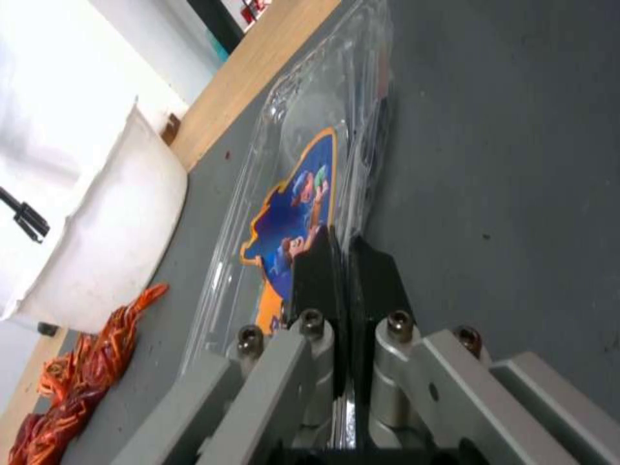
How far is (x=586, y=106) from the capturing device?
0.357ft

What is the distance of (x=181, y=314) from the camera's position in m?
0.253

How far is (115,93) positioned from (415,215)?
1.920 ft

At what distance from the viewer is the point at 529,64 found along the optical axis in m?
0.131

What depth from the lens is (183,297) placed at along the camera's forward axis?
0.264 m

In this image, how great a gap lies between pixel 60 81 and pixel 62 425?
0.446 meters

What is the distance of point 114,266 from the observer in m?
0.302

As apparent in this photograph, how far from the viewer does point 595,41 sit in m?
0.116

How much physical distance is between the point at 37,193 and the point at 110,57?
39.2 cm

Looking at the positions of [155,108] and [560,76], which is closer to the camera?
[560,76]

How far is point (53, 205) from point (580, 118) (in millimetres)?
954

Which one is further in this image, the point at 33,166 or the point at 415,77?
the point at 33,166

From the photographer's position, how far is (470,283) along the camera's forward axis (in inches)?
4.39

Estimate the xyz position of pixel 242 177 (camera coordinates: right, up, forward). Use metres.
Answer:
(-0.060, 0.039, 0.271)

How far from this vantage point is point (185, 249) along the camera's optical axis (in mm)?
304

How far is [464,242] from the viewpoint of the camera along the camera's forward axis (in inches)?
4.68

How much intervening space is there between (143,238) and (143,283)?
0.120 ft

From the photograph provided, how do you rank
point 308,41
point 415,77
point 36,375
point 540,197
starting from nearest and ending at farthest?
1. point 540,197
2. point 415,77
3. point 308,41
4. point 36,375

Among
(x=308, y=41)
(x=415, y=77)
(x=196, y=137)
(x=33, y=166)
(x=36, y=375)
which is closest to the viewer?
(x=415, y=77)

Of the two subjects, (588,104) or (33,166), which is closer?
(588,104)

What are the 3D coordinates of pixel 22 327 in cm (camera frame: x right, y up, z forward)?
(-91.2, -21.0, 97.8)

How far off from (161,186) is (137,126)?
0.053 metres

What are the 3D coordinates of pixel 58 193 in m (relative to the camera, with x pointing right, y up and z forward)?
(-0.591, 0.078, 0.722)
